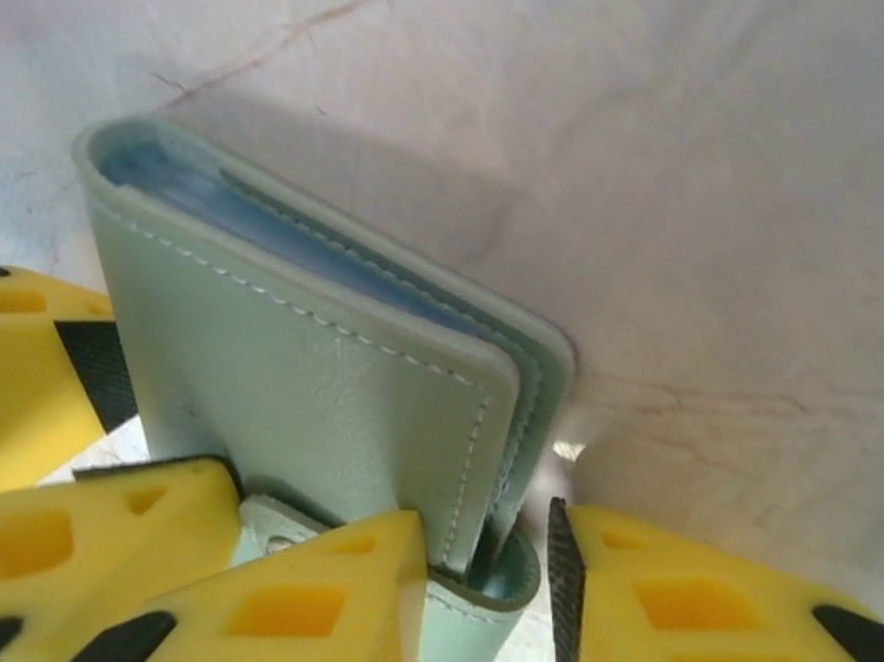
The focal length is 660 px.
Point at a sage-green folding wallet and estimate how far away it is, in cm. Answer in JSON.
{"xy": [364, 382], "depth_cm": 8.1}
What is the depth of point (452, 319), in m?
0.083
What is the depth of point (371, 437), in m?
0.085
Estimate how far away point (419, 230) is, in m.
0.083
